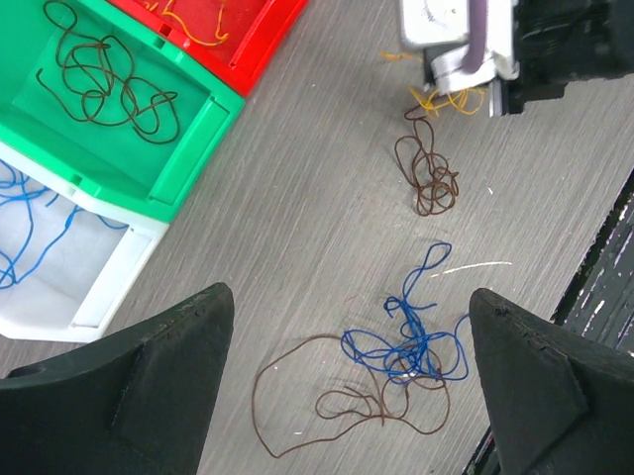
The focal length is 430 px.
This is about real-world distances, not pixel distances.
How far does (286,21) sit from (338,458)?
0.398m

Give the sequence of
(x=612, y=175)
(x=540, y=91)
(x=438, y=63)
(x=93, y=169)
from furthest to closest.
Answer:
(x=612, y=175)
(x=93, y=169)
(x=540, y=91)
(x=438, y=63)

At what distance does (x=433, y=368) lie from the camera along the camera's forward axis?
405mm

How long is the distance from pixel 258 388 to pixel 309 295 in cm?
10.2

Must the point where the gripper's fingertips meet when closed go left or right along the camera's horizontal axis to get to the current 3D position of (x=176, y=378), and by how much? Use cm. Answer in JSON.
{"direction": "left", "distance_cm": 4.5}

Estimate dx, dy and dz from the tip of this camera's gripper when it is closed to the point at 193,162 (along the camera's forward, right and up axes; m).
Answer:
(0.205, -0.109, 0.079)

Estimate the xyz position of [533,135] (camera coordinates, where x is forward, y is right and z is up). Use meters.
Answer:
(0.382, 0.202, 0.096)

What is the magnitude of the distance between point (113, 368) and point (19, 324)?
31.5 cm

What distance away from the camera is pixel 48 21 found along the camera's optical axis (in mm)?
365

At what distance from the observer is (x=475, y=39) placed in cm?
16.7

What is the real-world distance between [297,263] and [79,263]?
19.3 centimetres

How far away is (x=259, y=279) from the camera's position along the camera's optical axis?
0.401 m

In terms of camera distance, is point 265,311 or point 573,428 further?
point 265,311

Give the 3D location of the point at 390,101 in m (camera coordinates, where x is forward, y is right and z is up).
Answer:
(0.382, 0.067, 0.123)

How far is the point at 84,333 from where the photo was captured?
0.368m

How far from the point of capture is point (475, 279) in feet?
1.301

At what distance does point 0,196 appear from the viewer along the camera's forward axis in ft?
1.278

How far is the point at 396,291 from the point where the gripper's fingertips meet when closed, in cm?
26.1

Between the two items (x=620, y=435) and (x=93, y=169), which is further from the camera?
(x=93, y=169)

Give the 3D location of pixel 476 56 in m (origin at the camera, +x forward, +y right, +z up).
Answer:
(0.169, 0.065, 0.074)

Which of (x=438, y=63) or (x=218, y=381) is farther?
(x=438, y=63)

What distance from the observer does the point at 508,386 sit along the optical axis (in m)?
0.105

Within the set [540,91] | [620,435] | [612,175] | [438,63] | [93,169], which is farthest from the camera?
[612,175]

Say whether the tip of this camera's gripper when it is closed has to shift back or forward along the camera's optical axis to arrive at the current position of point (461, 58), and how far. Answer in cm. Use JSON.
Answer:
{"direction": "forward", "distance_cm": 2.5}

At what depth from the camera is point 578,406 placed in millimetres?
71

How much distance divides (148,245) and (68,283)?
97 millimetres

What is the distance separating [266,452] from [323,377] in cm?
9.3
